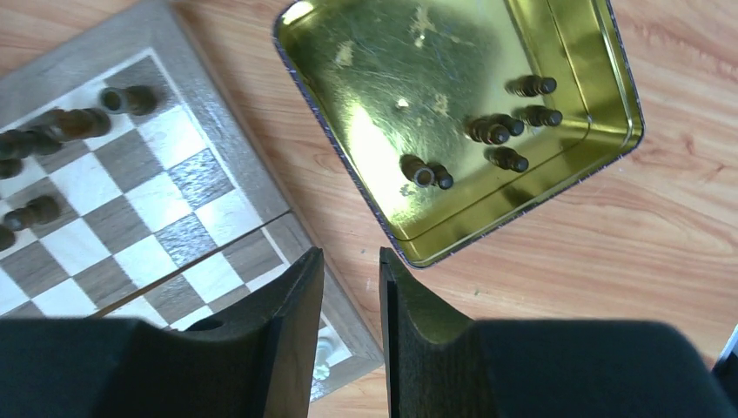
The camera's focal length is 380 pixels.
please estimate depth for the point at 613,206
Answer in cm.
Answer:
30.3
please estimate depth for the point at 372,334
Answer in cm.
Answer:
29.7
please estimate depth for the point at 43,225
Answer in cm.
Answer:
22.8
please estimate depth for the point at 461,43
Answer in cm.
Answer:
24.9
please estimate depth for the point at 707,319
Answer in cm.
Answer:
34.8
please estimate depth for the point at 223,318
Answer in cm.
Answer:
7.9
